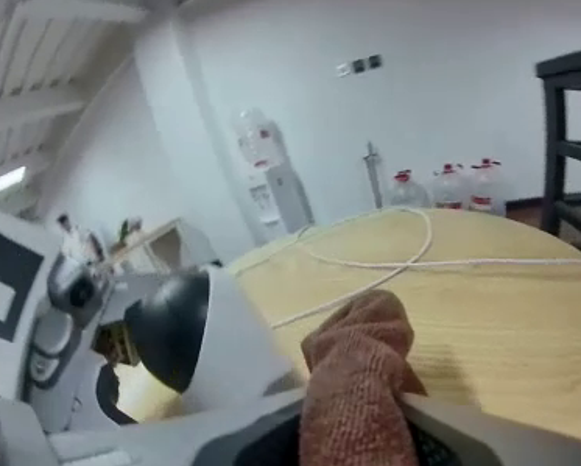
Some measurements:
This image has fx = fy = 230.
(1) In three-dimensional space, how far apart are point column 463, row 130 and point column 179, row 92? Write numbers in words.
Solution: Two hundred twenty centimetres
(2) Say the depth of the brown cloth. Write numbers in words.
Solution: Six centimetres
